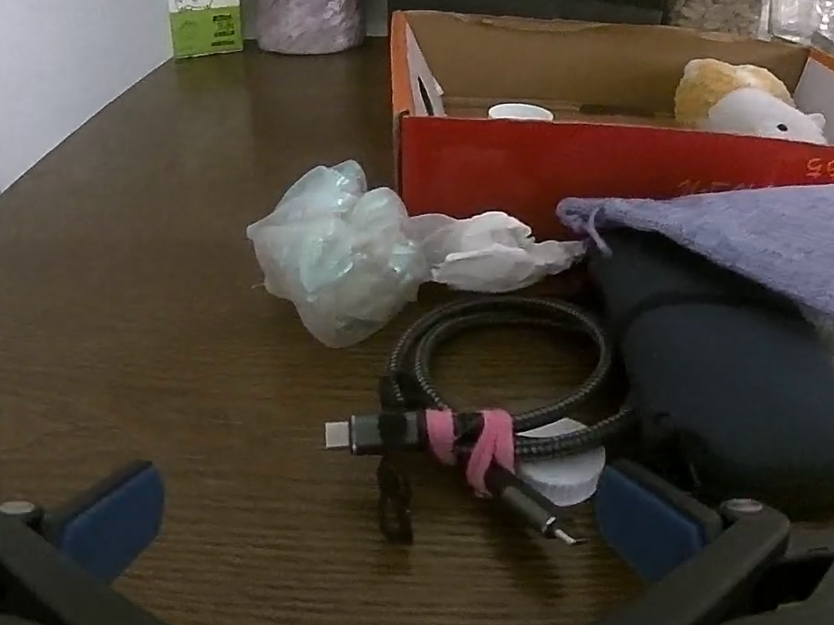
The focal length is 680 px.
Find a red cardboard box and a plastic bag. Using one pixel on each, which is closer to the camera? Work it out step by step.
Red cardboard box: at (606, 81), depth ≈ 46.2 cm
Plastic bag: at (333, 250), depth ≈ 22.8 cm
Comparison: 22.8 < 46.2
Closer to the camera: plastic bag
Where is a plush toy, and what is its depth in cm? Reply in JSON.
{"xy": [717, 97], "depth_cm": 38.1}
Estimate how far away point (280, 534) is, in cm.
18.8
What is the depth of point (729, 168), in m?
0.257
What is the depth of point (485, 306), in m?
0.255
